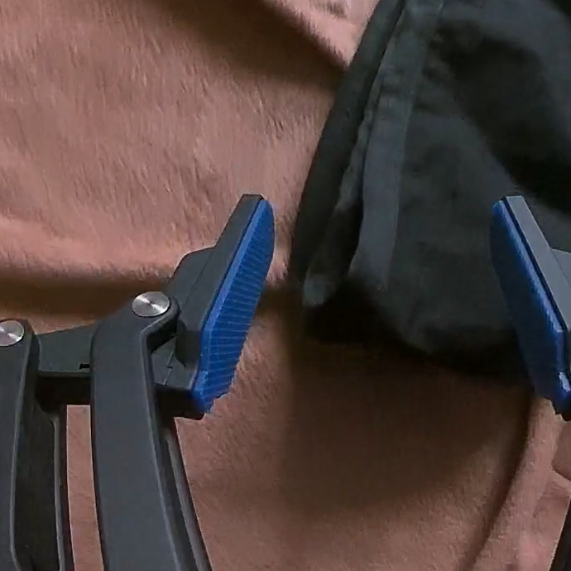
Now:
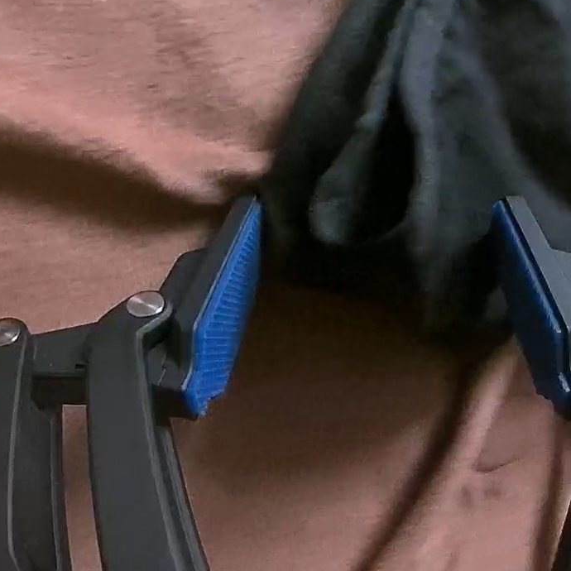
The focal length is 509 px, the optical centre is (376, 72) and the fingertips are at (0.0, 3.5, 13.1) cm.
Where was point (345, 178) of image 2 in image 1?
[325, 255]
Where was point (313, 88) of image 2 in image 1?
[311, 187]
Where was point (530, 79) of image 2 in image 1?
[515, 116]
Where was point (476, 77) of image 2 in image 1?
[454, 135]
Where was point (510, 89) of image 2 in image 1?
[496, 133]
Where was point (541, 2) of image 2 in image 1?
[513, 40]
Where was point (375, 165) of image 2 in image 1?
[347, 239]
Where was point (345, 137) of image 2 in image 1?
[328, 222]
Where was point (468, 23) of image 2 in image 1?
[442, 89]
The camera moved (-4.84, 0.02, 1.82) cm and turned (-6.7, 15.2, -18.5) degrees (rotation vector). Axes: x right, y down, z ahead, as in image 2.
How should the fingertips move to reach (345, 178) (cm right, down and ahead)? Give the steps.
In image 1: (325, 255)
Lens distortion: small
Corrected for the turn = (325, 255) rotated by (6.7, -15.2, 18.5) degrees = (138, 154)
Shift in x = 138 − 345 = -207 px
Pixels from centre = 138 − 376 = -238 px
Depth = (focal length × move right − pixels from centre × move ahead) / shift = (509 × (-4.84) − (-238) × 1.82) / (-207) = (-2463.56 − (-433.16)) / (-207) = -2030.4 / (-207) = 9.8 cm
Right of the camera = (x − centre x) × depth / focal length = (345 − 376) × 9.8 / 509 = -0.6 cm
Down from the camera = (y − centre y) × depth / focal length = (178 − 72) × 9.8 / 509 = 2.0 cm
From the fingertips = (right, down, depth) − fingertips = (-0.6, 2.0, 9.8) − (0.0, 3.5, 13.1) = (-0.6, -1.5, -3.3) cm
Would closing now pinch that exact spot? no
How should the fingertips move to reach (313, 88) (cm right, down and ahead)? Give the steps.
In image 1: (311, 187)
Lens distortion: small
Corrected for the turn = (311, 187) rotated by (6.7, -15.2, 18.5) degrees = (143, 82)
Shift in x = 143 − 313 = -170 px
Pixels from centre = 143 − 376 = -233 px
Depth = (focal length × move right − pixels from centre × move ahead) / shift = (509 × (-4.84) − (-233) × 1.82) / (-170) = (-2463.56 − (-424.06)) / (-170) = -2039.5 / (-170) = 12.0 cm
Right of the camera = (x − centre x) × depth / focal length = (313 − 376) × 12.0 / 509 = -1.5 cm
Down from the camera = (y − centre y) × depth / focal length = (88 − 72) × 12.0 / 509 = 0.4 cm
From the fingertips = (right, down, depth) − fingertips = (-1.5, 0.4, 12.0) − (0.0, 3.5, 13.1) = (-1.5, -3.1, -1.1) cm
Would closing now pinch that exact spot? no
